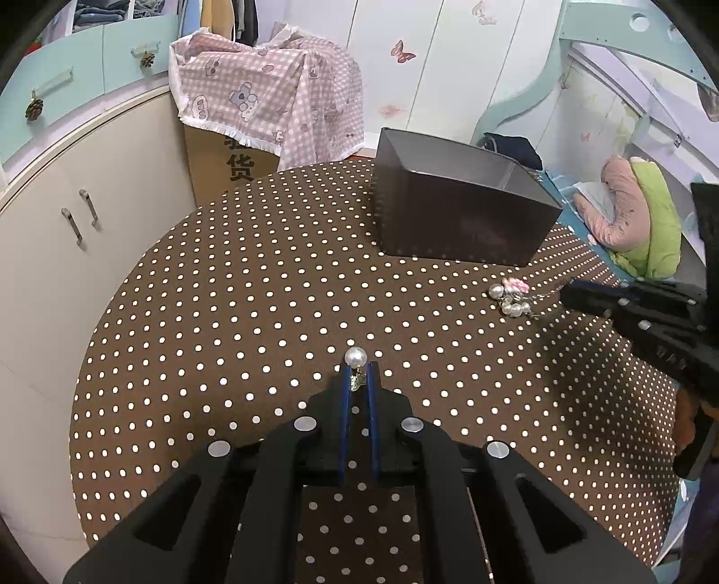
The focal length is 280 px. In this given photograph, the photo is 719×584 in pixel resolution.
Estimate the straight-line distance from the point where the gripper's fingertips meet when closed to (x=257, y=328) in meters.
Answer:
0.06

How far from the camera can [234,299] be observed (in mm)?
157

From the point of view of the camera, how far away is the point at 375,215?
22.6 cm

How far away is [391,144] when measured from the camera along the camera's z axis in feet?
0.58

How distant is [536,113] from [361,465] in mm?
1805

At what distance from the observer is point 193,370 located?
125 millimetres

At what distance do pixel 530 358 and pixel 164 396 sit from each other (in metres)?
0.22

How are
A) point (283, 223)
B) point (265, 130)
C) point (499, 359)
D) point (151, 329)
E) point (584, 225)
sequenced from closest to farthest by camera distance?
point (151, 329) → point (499, 359) → point (283, 223) → point (265, 130) → point (584, 225)

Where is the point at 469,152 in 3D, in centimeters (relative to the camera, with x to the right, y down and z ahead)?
(10.3, -14.2, 22.3)

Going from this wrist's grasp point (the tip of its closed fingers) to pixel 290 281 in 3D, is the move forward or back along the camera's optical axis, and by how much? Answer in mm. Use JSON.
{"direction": "forward", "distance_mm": 41}

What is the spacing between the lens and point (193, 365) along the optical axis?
12.6cm

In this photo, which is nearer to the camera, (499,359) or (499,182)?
(499,359)

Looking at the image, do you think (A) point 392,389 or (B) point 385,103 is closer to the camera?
(A) point 392,389

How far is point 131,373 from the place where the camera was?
11.3 cm

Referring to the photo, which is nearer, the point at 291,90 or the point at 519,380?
the point at 519,380

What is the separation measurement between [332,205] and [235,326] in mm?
140

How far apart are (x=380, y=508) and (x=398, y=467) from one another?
5.7 cm

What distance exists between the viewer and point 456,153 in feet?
0.74

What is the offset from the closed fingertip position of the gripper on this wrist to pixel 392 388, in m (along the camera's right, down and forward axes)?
(0.016, 0.010, 0.008)

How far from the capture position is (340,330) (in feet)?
0.51

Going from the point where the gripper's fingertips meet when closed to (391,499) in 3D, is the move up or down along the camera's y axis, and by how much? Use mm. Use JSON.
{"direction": "down", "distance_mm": 55}

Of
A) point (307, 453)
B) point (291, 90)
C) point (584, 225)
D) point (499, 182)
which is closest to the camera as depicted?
point (307, 453)

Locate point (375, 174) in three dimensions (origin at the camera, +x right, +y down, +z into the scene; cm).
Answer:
(1.3, -11.1, 22.5)

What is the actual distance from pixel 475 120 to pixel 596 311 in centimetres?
156.6

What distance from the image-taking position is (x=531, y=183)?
0.21 metres

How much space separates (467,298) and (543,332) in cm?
6.9

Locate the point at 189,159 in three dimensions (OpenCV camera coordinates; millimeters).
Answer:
(-611, -505, 758)
